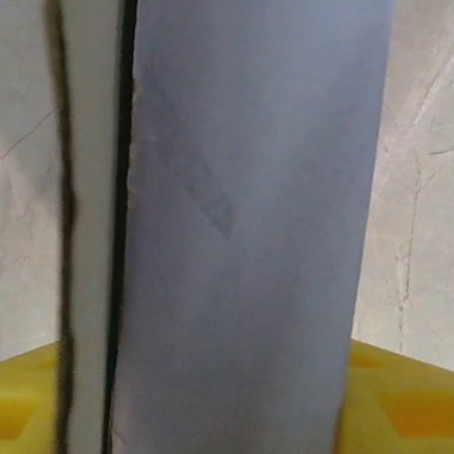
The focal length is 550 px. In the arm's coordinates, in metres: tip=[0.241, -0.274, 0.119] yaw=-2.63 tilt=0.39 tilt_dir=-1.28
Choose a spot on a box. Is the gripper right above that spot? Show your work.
Box: pixel (264, 138)
Where the gripper would land: (204, 362)
Error right in the picture ≈ 0.005 m
Error up in the picture ≈ 0.040 m
Picture right, in the arm's axes = (cos(yaw), sin(yaw)) = (cos(-2.63), sin(-2.63)) = (-0.872, -0.490)
Picture up, in the arm's axes = (-sin(yaw), cos(yaw)) = (0.490, -0.872)
Move = error right × picture right + error up × picture up = 0.005 × (-0.872, -0.490) + 0.040 × (0.490, -0.872) = (0.015, -0.037) m
New position = tip + move = (0.241, -0.274) + (0.015, -0.037) = (0.256, -0.311) m
Length of the move = √(0.015² + (-0.037)²) = 0.040 m
Lined up (within 0.02 m)? 0.040 ≥ 0.02, so no
